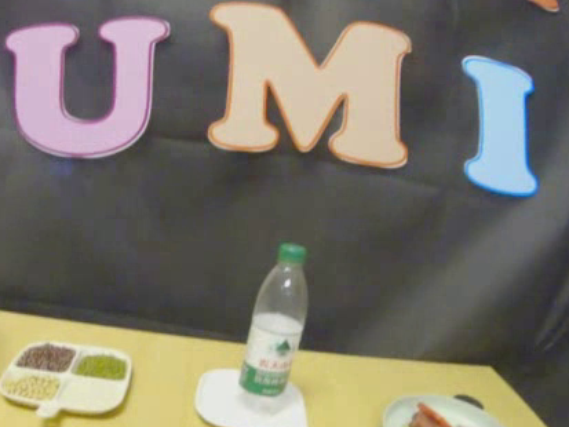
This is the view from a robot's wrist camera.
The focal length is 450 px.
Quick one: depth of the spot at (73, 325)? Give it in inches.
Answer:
24.7
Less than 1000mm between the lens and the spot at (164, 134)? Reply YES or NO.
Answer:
YES
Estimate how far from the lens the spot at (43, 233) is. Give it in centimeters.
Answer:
71.3
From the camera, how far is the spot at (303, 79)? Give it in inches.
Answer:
29.2
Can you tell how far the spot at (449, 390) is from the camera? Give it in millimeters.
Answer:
663
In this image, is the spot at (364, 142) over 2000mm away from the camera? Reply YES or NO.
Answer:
NO
